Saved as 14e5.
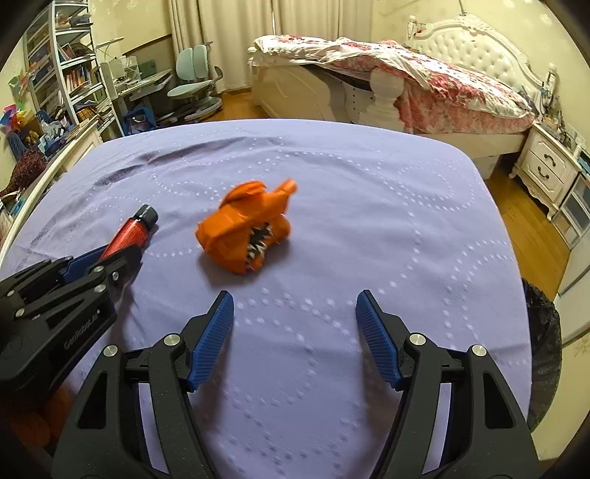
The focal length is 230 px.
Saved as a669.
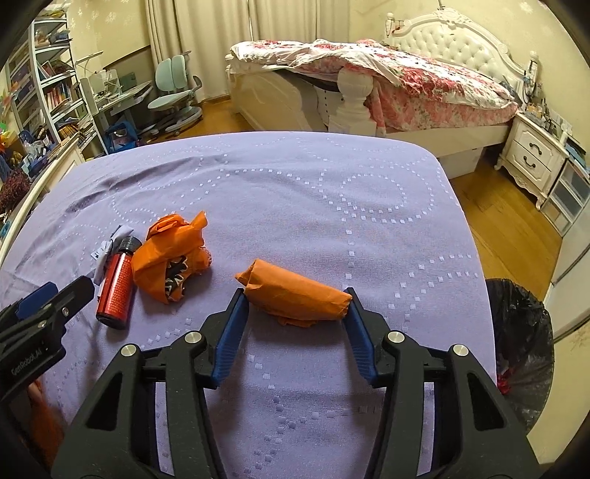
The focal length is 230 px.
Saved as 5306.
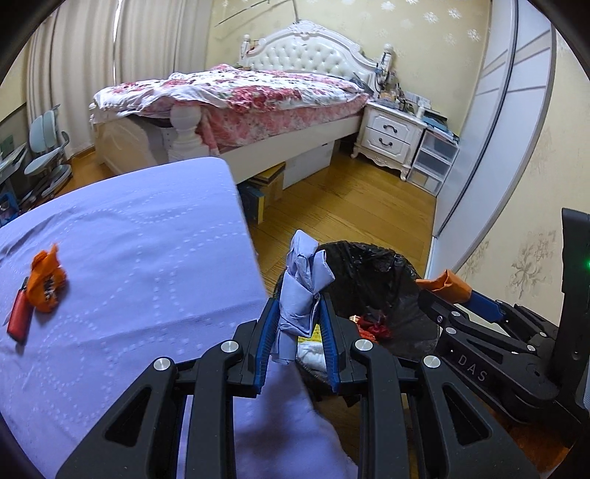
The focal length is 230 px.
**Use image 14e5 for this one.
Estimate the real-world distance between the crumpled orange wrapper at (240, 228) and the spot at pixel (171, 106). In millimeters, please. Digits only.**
2784

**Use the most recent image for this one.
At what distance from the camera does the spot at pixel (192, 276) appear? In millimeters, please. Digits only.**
160

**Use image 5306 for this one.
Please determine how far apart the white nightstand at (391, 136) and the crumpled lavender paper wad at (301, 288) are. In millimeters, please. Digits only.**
1895

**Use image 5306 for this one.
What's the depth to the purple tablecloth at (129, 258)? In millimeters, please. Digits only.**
161

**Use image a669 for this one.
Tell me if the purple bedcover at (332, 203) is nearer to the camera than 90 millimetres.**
Nope

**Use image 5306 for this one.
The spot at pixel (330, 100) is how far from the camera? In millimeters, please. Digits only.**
1078

